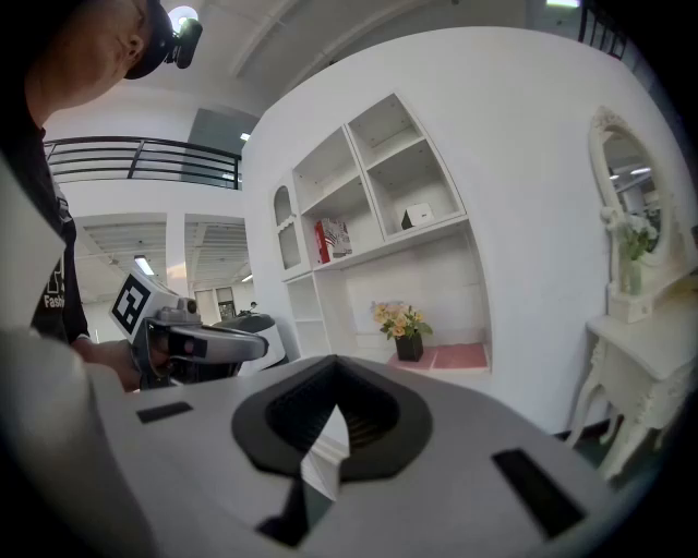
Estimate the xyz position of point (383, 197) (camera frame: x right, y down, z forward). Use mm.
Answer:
(183, -355, 666)

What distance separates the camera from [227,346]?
0.138 metres

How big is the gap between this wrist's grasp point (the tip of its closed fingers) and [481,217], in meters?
0.566

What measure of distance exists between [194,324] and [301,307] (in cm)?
90.7

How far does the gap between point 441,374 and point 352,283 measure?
66.4 cm

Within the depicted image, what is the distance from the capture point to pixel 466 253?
0.608 m

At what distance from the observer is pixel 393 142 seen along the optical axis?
0.720m

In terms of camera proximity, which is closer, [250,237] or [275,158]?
[275,158]

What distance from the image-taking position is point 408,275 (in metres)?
0.785

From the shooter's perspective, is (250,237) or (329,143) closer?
(329,143)

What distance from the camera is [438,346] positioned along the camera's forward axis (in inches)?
26.71

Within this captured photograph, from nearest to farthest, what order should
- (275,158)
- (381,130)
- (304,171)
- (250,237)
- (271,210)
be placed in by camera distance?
(381,130) → (304,171) → (271,210) → (275,158) → (250,237)

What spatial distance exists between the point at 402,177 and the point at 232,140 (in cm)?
347.7

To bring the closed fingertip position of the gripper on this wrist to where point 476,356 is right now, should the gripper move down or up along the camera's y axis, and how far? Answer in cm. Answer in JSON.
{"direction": "down", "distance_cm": 24.6}

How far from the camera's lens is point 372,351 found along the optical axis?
87.5 centimetres

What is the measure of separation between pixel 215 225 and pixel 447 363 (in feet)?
9.217

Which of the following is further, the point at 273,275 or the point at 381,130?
the point at 273,275

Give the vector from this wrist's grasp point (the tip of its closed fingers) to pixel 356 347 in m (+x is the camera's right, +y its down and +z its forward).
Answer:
(0.097, 0.370, 0.862)

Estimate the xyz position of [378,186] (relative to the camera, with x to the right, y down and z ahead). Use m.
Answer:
(0.165, -0.405, 0.661)

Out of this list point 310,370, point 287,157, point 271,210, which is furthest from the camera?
point 287,157

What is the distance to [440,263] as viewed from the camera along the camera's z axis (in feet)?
2.246

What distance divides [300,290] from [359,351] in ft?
1.774

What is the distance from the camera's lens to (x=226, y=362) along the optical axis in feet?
0.443

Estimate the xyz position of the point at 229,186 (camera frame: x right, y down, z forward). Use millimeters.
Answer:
(-1718, -1414, 2052)

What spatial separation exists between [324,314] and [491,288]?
2.340 feet

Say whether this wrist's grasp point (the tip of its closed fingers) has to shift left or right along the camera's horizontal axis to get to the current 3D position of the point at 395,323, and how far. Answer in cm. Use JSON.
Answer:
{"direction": "right", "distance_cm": 18.9}

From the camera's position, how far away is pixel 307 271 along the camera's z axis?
2.815 feet
